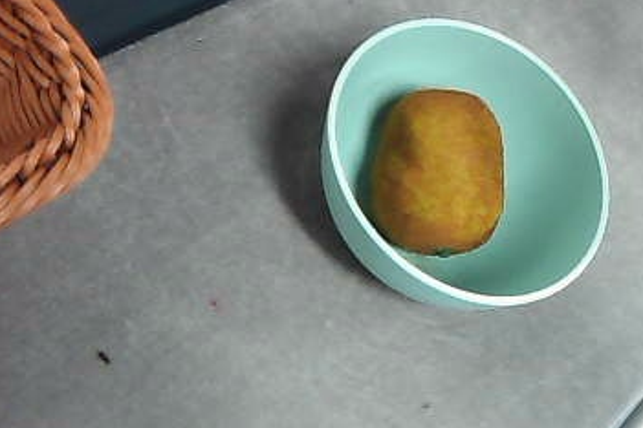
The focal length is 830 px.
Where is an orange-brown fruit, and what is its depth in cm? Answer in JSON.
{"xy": [438, 172], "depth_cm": 32.2}
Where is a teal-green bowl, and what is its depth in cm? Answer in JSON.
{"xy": [554, 240], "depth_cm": 34.3}
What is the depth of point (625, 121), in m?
0.438
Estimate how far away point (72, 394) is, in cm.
28.1
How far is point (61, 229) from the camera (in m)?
0.297
